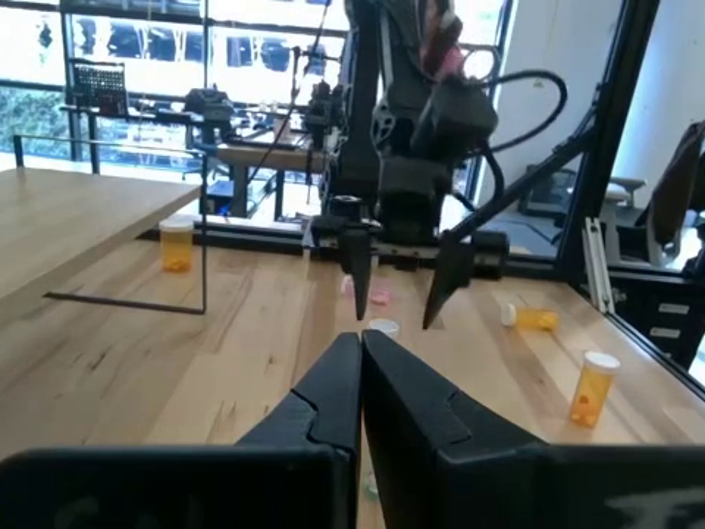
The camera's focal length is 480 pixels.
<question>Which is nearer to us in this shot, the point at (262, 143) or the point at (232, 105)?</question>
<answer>point at (262, 143)</answer>
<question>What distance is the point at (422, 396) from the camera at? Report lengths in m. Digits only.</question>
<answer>0.07</answer>
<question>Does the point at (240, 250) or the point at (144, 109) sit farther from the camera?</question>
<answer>point at (144, 109)</answer>
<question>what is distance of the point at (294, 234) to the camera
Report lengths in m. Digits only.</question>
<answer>0.80</answer>
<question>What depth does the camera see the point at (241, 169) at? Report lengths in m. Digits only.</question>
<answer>2.00</answer>
